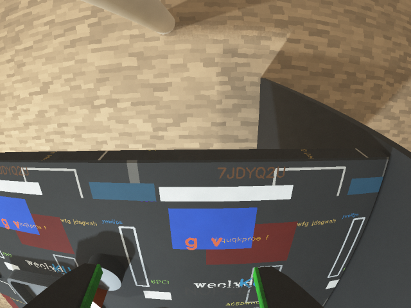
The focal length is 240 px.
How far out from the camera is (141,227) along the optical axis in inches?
10.16

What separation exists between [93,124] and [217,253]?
92.4 cm

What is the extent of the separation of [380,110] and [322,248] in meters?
1.046

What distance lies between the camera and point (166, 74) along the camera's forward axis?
91.7 centimetres

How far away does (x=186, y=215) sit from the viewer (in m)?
0.251

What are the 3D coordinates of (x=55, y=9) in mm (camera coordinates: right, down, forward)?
(-648, -635, 779)

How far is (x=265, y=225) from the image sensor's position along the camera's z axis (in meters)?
0.257

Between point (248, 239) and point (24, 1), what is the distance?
1.303m

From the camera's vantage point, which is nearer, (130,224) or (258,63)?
(130,224)

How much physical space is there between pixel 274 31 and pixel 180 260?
2.932 ft

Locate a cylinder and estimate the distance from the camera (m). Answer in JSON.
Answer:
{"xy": [110, 271], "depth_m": 0.260}

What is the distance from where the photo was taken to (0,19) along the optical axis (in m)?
0.759

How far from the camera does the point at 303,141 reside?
0.528 m

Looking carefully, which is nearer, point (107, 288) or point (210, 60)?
point (107, 288)

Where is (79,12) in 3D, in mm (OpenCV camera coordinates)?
(-526, -599, 795)

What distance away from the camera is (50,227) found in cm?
26.4

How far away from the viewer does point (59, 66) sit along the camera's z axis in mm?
884
